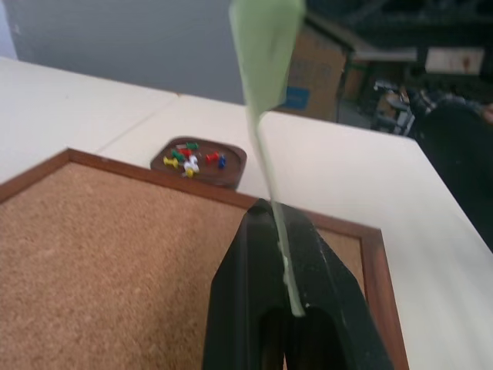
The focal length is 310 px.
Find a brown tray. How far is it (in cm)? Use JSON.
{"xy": [223, 177], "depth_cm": 29.0}
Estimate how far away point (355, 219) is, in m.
0.274
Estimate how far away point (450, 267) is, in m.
0.242
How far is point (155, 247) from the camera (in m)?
0.202
